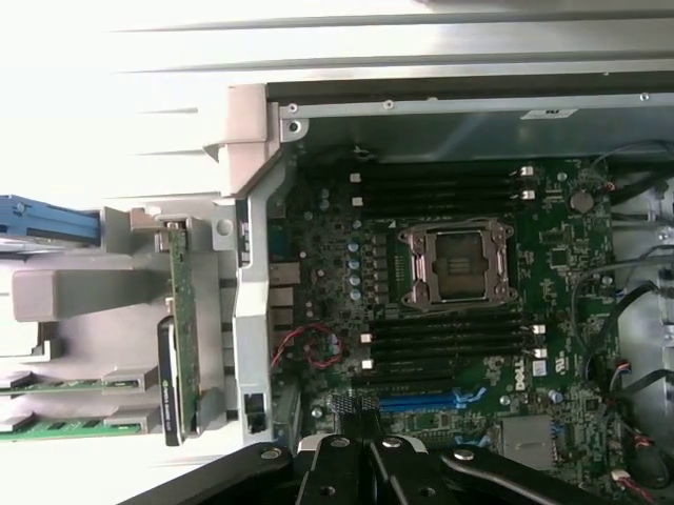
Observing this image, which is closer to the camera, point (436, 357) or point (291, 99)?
point (291, 99)

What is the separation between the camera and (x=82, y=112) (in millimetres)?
378

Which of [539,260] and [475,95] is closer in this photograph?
[475,95]

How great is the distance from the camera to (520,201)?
0.360 m

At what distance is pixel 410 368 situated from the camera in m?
0.360

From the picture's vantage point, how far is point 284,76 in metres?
0.384

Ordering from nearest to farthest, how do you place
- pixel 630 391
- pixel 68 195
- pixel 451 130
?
pixel 451 130 → pixel 630 391 → pixel 68 195

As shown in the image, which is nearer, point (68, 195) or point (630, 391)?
point (630, 391)

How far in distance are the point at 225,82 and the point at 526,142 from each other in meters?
0.267

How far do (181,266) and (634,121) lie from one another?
0.332 meters

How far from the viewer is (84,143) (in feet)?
1.236

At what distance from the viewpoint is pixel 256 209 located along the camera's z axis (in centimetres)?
22.6

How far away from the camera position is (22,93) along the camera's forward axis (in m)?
0.377

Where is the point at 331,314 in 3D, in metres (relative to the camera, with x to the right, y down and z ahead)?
(-0.004, 0.049, 0.360)

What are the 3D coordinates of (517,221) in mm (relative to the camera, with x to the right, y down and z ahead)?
(161, -32, 366)

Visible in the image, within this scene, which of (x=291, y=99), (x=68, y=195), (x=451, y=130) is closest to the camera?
(x=291, y=99)

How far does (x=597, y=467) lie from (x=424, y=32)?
0.426 m

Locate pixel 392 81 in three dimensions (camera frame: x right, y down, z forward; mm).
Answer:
(29, -92, 215)

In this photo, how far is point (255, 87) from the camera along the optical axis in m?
0.211

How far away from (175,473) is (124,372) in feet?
0.342

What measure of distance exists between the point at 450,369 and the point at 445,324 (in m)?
0.040

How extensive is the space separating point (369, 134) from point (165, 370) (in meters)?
0.219

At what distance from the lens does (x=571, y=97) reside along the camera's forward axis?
8.65 inches
